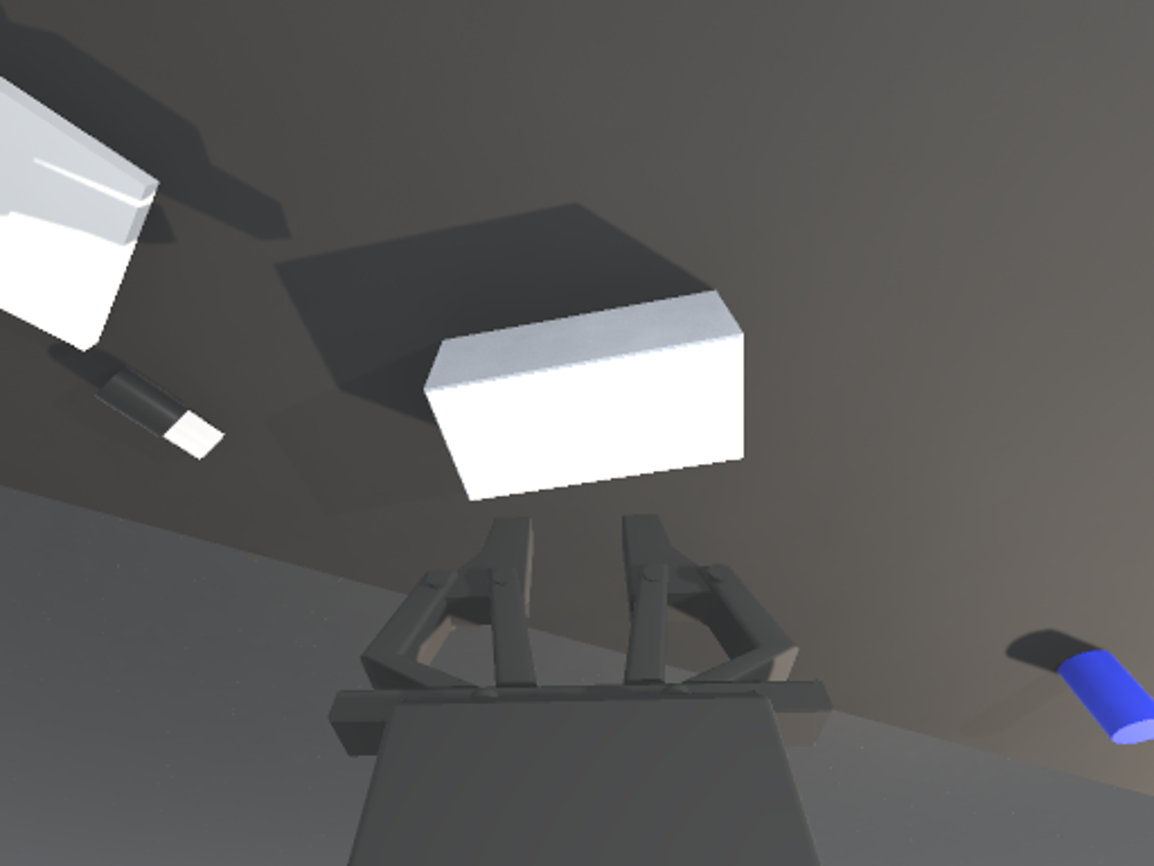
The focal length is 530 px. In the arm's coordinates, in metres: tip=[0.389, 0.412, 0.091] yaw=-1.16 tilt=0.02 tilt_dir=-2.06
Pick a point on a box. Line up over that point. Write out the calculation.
Box: pixel (591, 395)
Going straight down, the gripper lands at: (573, 441)
Error right in the image ≈ 0.006 m
Error up in the image ≈ 0.018 m
Image right, in the arm's axes = (cos(yaw), sin(yaw)) = (cos(-1.16), sin(-1.16)) = (0.399, -0.917)
Image up, in the arm's axes = (-sin(yaw), cos(yaw)) = (0.917, 0.399)
Move = error right × image right + error up × image up = 0.006 × (0.399, -0.917) + 0.018 × (0.917, 0.399) = (0.019, 0.002) m
New position = tip + move = (0.389, 0.412) + (0.019, 0.002) = (0.408, 0.414) m
Length of the move = √(0.019² + 0.002²) = 0.019 m
Lined up before moving (within 0.02 m)? 0.019 < 0.02, so yes
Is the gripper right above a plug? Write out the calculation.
Plug: pixel (158, 411)
Going straight down, the gripper lands at: (573, 441)
Error right in the image ≈ -0.151 m
Error up in the image ≈ 0.001 m
Image right, in the arm's axes = (cos(yaw), sin(yaw)) = (cos(-1.16), sin(-1.16)) = (0.399, -0.917)
Image up, in the arm's axes = (-sin(yaw), cos(yaw)) = (0.917, 0.399)
Move = error right × image right + error up × image up = -0.151 × (0.399, -0.917) + 0.001 × (0.917, 0.399) = (-0.059, 0.139) m
New position = tip + move = (0.389, 0.412) + (-0.059, 0.139) = (0.330, 0.551) m
Length of the move = √((-0.059)² + 0.139²) = 0.151 m
Lined up (within 0.02 m)? 0.151 ≥ 0.02, so no
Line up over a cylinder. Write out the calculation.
Cylinder: pixel (1110, 695)
Going straight down, the gripper lands at: (573, 441)
Error right in the image ≈ 0.311 m
Error up in the image ≈ -0.203 m
Image right, in the arm's axes = (cos(yaw), sin(yaw)) = (cos(-1.16), sin(-1.16)) = (0.399, -0.917)
Image up, in the arm's axes = (-sin(yaw), cos(yaw)) = (0.917, 0.399)
Move = error right × image right + error up × image up = 0.311 × (0.399, -0.917) + (-0.203) × (0.917, 0.399) = (-0.062, -0.366) m
New position = tip + move = (0.389, 0.412) + (-0.062, -0.366) = (0.327, 0.046) m
Length of the move = √((-0.062)² + (-0.366)²) = 0.371 m
Lined up before moving (within 0.02 m)? 0.371 ≥ 0.02, so no
